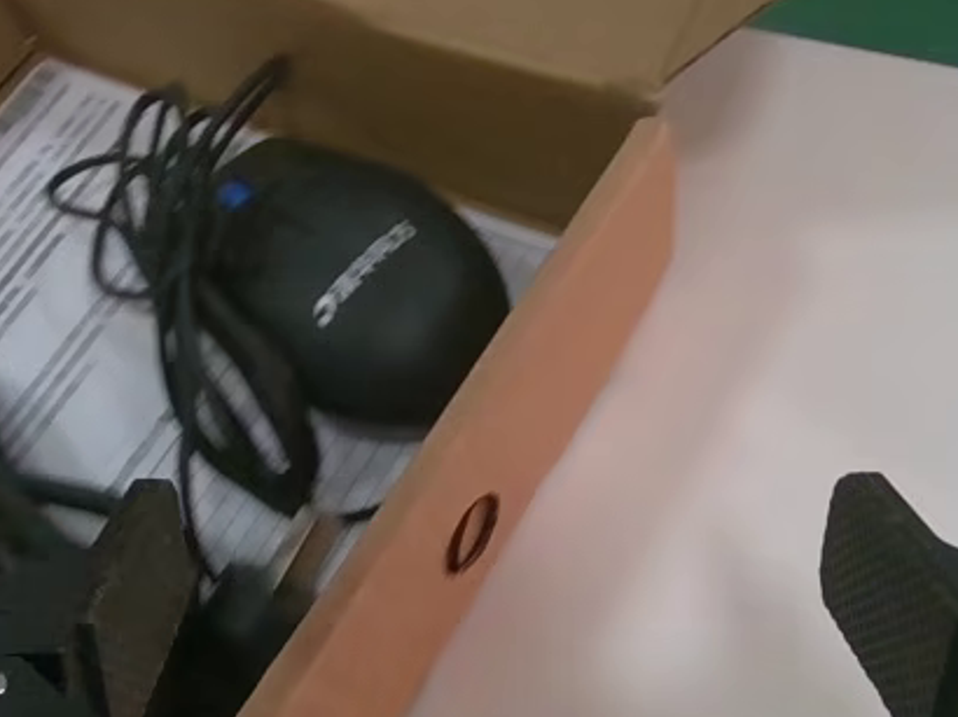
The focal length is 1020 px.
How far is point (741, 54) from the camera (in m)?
0.27
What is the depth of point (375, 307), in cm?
22.0
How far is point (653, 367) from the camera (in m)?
0.24
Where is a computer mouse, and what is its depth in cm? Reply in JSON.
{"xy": [363, 279], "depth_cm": 22.1}
